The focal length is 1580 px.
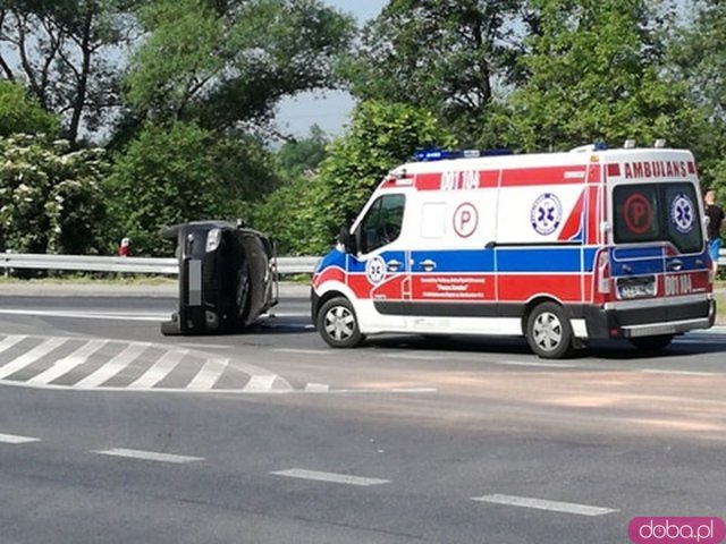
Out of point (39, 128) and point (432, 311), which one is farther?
point (39, 128)

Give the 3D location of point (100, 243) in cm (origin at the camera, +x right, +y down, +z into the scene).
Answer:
(-659, -73, 3959)

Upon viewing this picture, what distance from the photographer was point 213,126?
194 ft

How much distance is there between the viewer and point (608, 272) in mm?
16531

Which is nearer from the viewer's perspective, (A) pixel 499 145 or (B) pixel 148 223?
(B) pixel 148 223

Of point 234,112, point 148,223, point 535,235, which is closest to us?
point 535,235

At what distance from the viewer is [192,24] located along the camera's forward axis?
2151 inches

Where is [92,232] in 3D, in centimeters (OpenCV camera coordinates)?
(-670, -97, 3906)

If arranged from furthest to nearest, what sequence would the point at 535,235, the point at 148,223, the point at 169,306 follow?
the point at 148,223 → the point at 169,306 → the point at 535,235

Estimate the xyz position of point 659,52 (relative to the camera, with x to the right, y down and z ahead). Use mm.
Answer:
(9753, -7217, 51875)

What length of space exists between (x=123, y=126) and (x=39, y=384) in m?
47.1

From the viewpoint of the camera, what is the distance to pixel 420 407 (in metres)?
13.3

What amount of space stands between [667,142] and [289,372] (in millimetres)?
30518

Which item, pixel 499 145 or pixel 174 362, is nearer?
pixel 174 362

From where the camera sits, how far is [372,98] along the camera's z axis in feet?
176

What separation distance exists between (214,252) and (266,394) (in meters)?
7.00

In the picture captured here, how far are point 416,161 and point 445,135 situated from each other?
64.0ft

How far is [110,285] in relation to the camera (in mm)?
33125

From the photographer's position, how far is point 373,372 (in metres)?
16.3

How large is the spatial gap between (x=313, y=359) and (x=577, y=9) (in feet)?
110

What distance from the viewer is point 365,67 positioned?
180ft

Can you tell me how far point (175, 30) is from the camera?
54.5 m

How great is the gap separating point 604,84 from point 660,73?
6.35 metres
